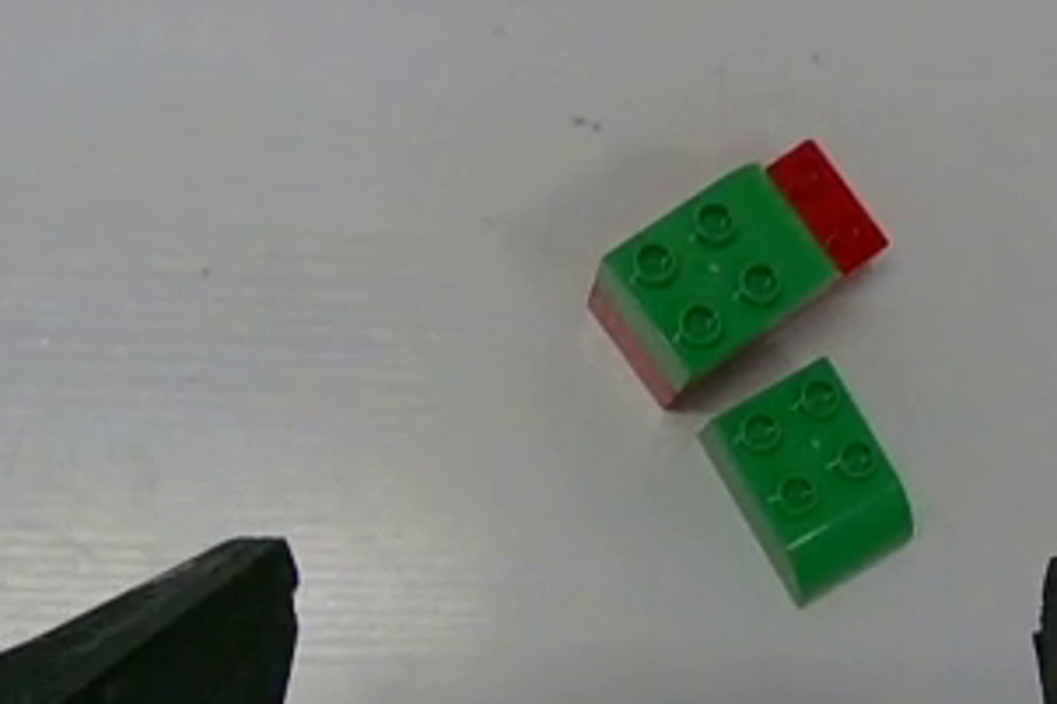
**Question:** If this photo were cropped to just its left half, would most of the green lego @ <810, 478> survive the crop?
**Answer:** no

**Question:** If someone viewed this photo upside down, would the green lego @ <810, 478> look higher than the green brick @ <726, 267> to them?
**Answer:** yes

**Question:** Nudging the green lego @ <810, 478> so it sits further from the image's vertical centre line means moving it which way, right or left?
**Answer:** right

